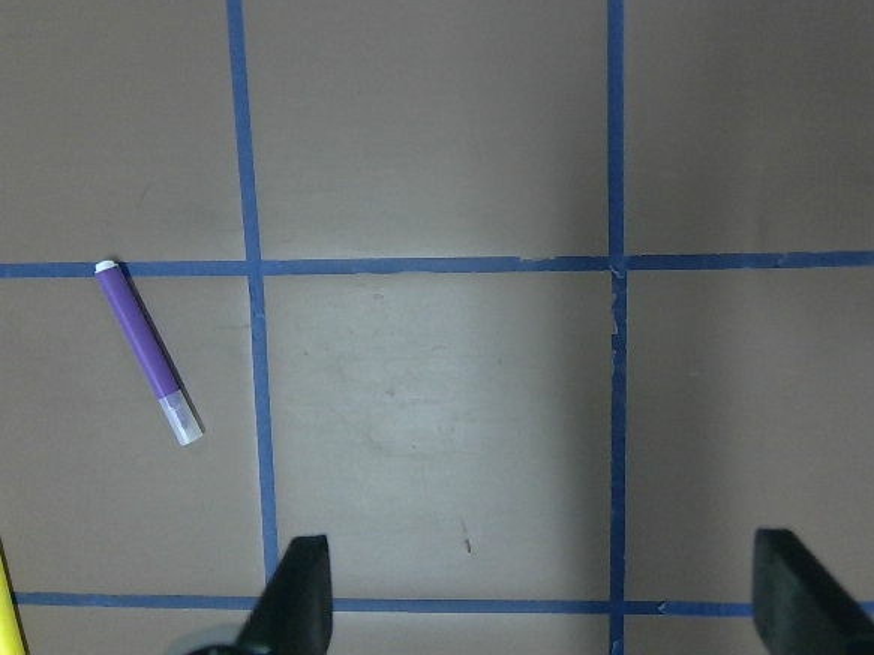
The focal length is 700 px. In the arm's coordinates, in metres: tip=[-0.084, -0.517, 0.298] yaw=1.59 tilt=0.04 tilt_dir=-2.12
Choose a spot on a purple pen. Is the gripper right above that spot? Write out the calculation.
Purple pen: at (114, 287)
Going straight down, the gripper lands at: (521, 341)
Gap right in the image ≈ -0.270 m
Gap up in the image ≈ 0.042 m
Image right, in the arm's axes = (cos(yaw), sin(yaw)) = (cos(1.59), sin(1.59)) = (-0.019, 1.000)
Image up, in the arm's axes = (-sin(yaw), cos(yaw)) = (-1.000, -0.019)
Move = gap right · image right + gap up · image up = -0.270 · (-0.019, 1.000) + 0.042 · (-1.000, -0.019) = (-0.037, -0.271) m
Goal = tip + move = (-0.084, -0.517) + (-0.037, -0.271) = (-0.121, -0.788) m
Distance to move = √((-0.037)² + (-0.271)²) = 0.274 m
Lined up (within 0.02 m)? 0.274 ≥ 0.02, so no
